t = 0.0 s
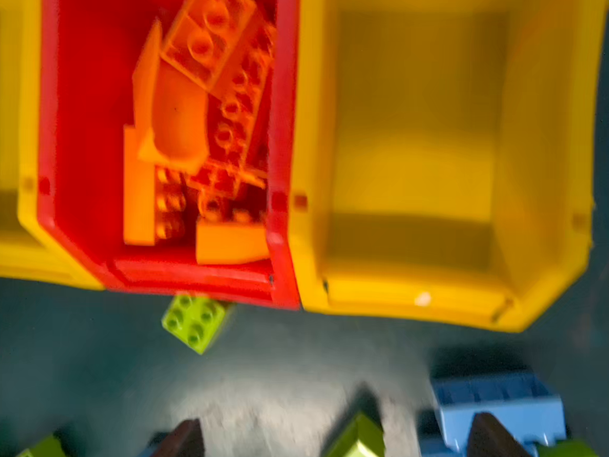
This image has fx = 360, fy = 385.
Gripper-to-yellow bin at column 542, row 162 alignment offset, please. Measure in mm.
right by 100 mm / up by 43 mm

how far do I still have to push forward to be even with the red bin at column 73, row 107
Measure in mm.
about 115 mm

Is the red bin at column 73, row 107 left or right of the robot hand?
left

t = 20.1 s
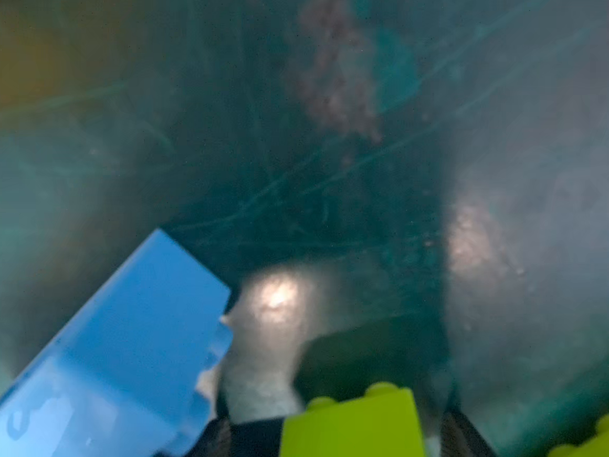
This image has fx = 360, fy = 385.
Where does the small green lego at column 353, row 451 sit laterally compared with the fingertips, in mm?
right by 7 mm

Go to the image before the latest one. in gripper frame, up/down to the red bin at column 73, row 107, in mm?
up by 63 mm

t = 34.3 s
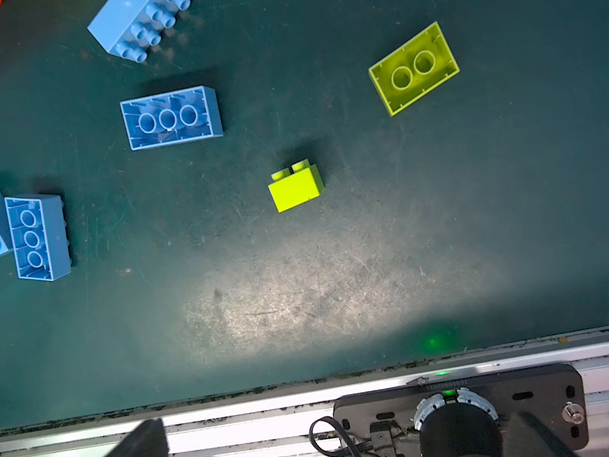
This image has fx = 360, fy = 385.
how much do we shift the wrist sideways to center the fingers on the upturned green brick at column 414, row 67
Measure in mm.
right by 61 mm

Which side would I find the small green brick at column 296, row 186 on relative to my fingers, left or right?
left

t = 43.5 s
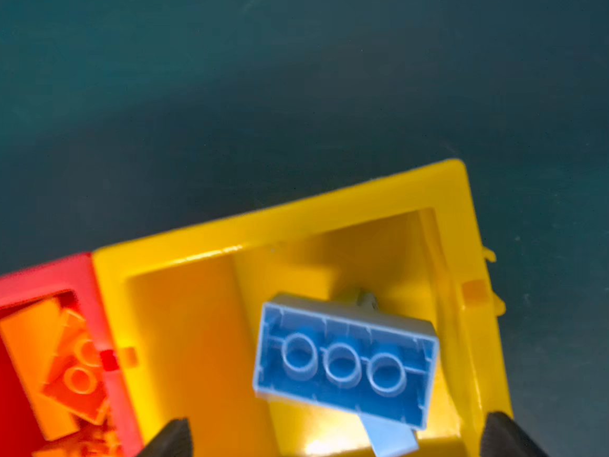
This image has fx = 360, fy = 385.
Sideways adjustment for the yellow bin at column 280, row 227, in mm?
left by 11 mm

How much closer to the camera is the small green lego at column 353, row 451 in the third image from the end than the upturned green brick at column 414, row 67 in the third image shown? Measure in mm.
152 mm

